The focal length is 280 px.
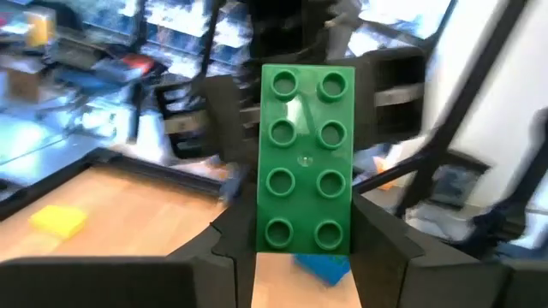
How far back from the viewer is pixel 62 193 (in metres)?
0.51

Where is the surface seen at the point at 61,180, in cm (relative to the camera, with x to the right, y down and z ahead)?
(-41.5, 4.7, 52.8)

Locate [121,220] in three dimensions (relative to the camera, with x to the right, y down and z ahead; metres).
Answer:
(-0.278, 0.114, 0.492)

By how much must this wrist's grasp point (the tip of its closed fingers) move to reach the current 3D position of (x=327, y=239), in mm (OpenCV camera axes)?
(7, 9, -17)

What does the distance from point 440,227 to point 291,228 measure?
322.8cm

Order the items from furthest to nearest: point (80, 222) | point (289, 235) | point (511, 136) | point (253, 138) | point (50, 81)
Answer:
point (511, 136) → point (50, 81) → point (80, 222) → point (253, 138) → point (289, 235)

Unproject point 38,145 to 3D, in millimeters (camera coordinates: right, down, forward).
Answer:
(-1846, -91, 2126)

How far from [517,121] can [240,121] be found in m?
3.46

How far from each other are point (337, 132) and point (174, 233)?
479 millimetres

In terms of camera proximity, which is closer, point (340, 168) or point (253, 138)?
point (340, 168)

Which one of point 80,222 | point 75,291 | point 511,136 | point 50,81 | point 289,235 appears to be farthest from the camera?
point 511,136

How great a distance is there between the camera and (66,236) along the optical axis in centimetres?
42.6

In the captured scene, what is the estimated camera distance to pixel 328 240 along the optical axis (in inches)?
3.64

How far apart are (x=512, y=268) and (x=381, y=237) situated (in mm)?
35

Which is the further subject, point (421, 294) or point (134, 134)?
point (134, 134)

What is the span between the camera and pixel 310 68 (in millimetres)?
98

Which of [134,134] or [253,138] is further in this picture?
[134,134]

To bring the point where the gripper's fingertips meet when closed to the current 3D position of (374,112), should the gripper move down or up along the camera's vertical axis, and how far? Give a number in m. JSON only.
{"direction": "up", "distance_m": 0.049}

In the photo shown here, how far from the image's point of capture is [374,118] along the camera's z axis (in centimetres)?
18.9

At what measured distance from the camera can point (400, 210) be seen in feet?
2.13

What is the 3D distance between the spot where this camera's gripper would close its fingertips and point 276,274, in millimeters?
423

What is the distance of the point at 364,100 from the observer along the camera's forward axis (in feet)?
0.59

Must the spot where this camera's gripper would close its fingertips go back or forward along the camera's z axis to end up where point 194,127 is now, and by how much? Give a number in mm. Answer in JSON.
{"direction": "forward", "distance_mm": 94}

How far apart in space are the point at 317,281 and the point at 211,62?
2.931 ft

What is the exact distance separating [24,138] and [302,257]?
2.63m

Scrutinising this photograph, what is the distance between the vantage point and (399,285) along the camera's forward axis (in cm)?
6.2

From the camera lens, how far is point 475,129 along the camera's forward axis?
9.190 ft
